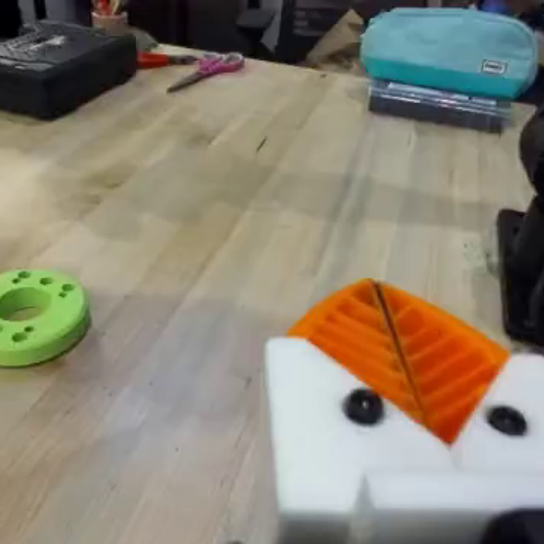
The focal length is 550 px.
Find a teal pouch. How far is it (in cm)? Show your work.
Position in the image: (464, 52)
Edge pixels: (364, 34), (537, 63)
Apparent span = sqrt((537 - 364)^2 + (63 - 34)^2) = 175 px
Physical span: about 23.2 cm
Distance from the camera = focal length * physical span / apparent span = 550 * 23.2 / 175 = 72.9 cm
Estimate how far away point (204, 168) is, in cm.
62.2
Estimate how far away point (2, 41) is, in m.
0.761
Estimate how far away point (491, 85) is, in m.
0.737
